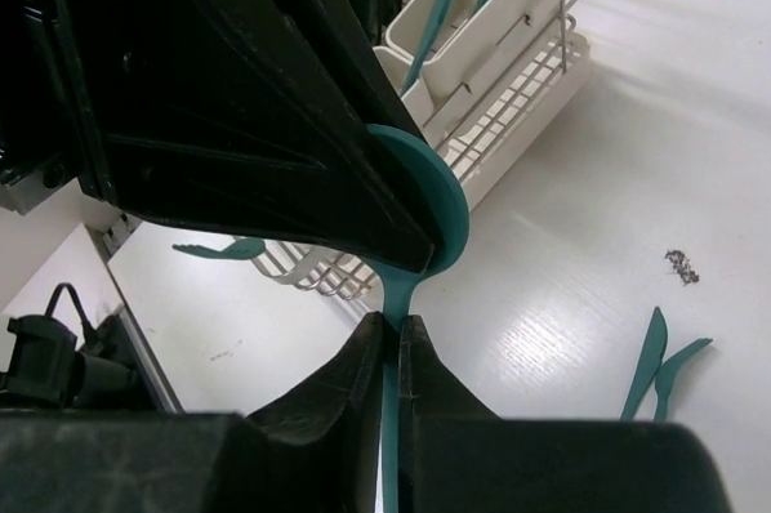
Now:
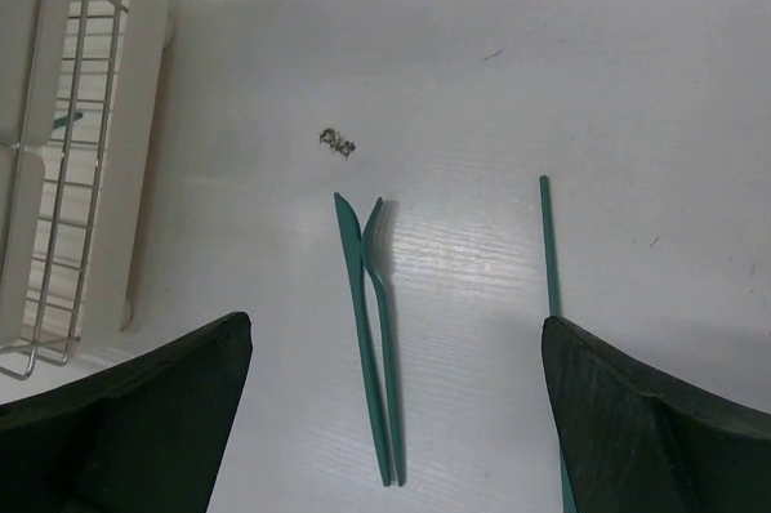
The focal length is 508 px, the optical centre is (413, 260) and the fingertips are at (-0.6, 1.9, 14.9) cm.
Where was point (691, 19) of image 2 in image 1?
out of view
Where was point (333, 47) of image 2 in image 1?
[723, 188]
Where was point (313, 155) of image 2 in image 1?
[652, 263]
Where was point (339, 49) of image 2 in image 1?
[728, 194]
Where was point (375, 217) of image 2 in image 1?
[691, 353]
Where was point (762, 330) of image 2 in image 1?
out of view
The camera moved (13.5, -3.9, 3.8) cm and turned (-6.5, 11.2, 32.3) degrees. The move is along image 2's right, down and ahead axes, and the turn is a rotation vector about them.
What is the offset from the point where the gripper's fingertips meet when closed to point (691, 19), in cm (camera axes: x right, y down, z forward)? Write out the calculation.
In image 1: out of view, so can't triangulate
Estimated depth ≈ 26.3 cm
Right of the camera ≈ 14.6 cm
Down from the camera ≈ -12.7 cm
From the fingertips = (right, down, depth) − fingertips = (14.6, -12.7, 26.3) − (-0.6, 1.9, 14.9) = (15.2, -14.6, 11.4) cm
Would the fingertips close on that exact spot? no
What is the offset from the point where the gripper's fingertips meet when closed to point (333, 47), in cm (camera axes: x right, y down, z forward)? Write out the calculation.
In image 1: (723, 188)
Lens distortion: small
Corrected for the turn = (723, 188) rotated by (6.5, -11.2, -32.3) degrees = (518, 16)
Shift in x = 518 − 333 = 185 px
Pixels from centre = 518 − 413 = 105 px
Depth = (focal length × move right − pixels from centre × move ahead) ÷ shift = (508 × 13.5 − 105 × 3.8) ÷ 185 = (6858 − 399) ÷ 185 = 6459 ÷ 185 = 34.9 cm
Right of the camera ≈ -5.6 cm
Down from the camera ≈ -14.8 cm
From the fingertips = (right, down, depth) − fingertips = (-5.6, -14.8, 34.9) − (-0.6, 1.9, 14.9) = (-5.0, -16.7, 20.0) cm
Would the fingertips close on that exact spot? no
